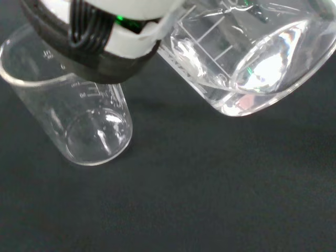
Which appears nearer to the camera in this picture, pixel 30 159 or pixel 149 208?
pixel 149 208

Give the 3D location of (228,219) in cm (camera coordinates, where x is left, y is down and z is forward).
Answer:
(-4.1, 6.5, 22.5)

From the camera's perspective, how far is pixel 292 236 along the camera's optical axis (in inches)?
8.46

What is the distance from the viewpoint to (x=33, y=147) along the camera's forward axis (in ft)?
0.906

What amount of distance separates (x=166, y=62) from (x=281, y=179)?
0.159 metres

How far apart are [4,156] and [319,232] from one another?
250 mm

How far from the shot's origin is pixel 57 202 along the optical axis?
24.4 cm

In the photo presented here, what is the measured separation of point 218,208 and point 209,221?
12 millimetres

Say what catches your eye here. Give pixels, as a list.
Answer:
- tilted beaker (246, 57)

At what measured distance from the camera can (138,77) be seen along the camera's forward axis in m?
0.312

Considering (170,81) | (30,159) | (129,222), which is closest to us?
(129,222)

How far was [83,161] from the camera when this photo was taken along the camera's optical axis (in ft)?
0.854

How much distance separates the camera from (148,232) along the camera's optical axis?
0.737ft

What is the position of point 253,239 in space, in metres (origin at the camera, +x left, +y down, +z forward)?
(-0.056, 0.076, 0.216)

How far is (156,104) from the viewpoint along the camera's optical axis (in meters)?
0.291

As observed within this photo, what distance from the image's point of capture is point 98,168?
0.258m

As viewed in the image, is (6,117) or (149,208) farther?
(6,117)

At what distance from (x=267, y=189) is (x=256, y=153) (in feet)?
0.101
